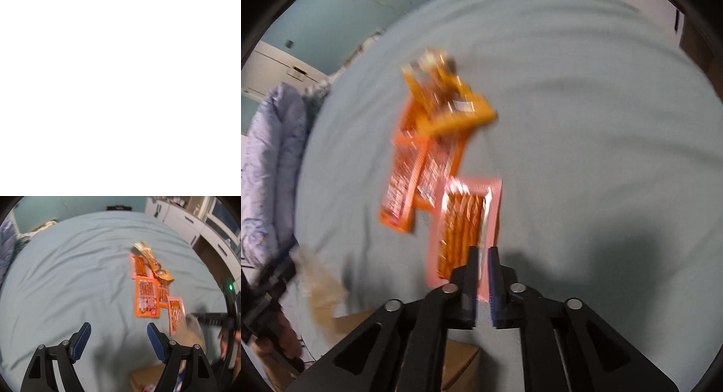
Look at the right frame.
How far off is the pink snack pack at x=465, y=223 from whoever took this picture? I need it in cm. 17.3
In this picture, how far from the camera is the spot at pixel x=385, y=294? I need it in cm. 22.6
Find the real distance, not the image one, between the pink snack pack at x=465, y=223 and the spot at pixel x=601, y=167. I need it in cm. 13.8
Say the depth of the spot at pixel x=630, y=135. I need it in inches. 5.1
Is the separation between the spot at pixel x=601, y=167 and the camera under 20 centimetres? Yes.
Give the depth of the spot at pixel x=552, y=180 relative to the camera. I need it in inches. 6.3
